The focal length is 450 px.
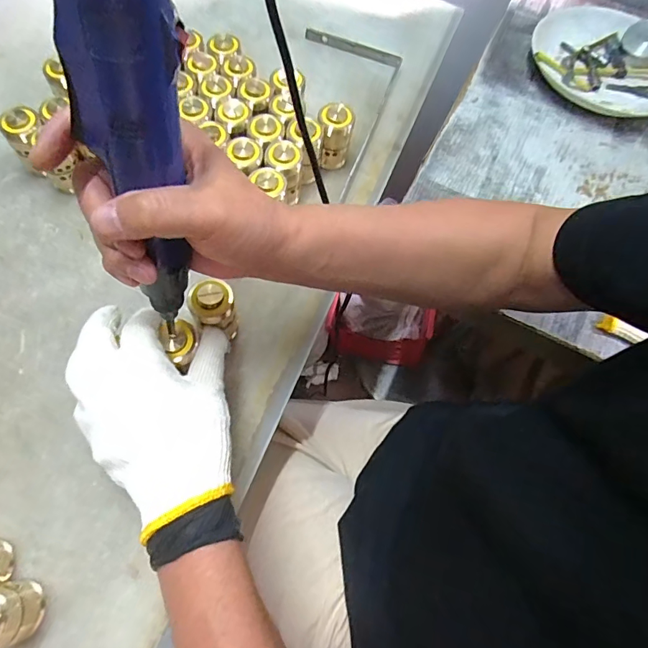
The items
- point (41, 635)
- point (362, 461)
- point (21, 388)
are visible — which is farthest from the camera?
point (362, 461)

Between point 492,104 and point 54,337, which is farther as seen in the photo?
point 492,104

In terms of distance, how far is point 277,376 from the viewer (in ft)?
1.352

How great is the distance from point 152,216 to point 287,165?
0.814 ft

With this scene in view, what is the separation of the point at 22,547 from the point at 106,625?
3.44 inches

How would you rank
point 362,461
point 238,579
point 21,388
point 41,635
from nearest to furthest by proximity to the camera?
point 238,579
point 41,635
point 21,388
point 362,461

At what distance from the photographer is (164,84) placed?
0.189m

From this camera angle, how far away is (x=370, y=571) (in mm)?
405

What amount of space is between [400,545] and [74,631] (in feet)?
0.843

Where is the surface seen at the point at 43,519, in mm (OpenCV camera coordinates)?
(-220, 153, 342)

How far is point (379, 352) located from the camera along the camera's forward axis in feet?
3.906

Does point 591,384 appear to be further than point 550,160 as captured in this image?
No

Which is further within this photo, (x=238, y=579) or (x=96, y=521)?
(x=96, y=521)

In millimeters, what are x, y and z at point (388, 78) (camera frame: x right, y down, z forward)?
(80, -311, 564)

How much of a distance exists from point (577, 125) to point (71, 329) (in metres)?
0.625

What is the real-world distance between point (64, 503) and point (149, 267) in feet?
0.751

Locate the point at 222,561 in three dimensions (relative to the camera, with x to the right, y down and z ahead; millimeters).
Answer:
(-61, 140, 266)

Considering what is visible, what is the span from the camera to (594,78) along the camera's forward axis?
0.591 m

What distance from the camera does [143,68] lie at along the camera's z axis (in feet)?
0.588

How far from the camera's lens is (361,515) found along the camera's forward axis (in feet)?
1.483

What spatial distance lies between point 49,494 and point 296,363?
0.232 m

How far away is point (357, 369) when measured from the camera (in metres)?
1.202

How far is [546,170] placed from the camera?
1.768ft
